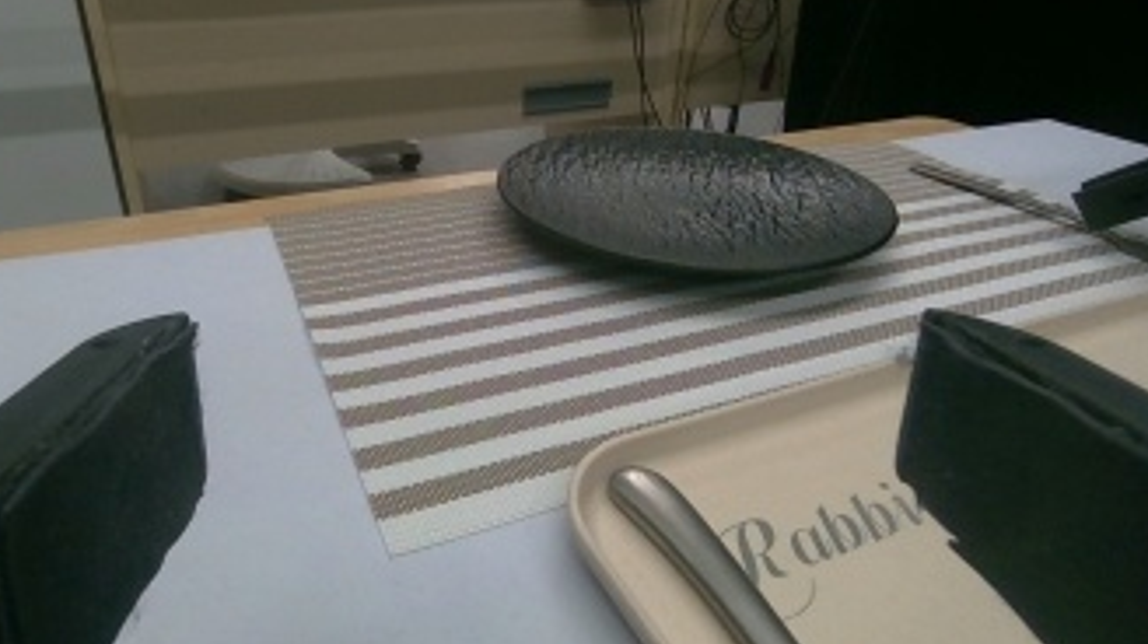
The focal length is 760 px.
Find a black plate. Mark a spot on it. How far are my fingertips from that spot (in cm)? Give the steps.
Where the fingertips would meet: at (531, 345), depth ≈ 11.4 cm
Black plate: at (694, 197), depth ≈ 42.7 cm
Ahead = object depth - fingertip depth = 42.7 - 11.4 = 31.3 cm
Right of the fingertips ≈ 11.9 cm
Down from the fingertips ≈ -6.3 cm
Distance = sqrt(ahead^2 + right^2 + down^2) = sqrt(31.3^2 + 11.9^2 + (-6.3)^2) = 34.1 cm
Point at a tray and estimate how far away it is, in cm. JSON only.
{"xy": [845, 575], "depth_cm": 20.6}
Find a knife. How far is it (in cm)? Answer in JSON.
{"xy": [722, 575], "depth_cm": 19.8}
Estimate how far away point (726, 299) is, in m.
0.34
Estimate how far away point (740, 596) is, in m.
0.19
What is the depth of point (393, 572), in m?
0.21
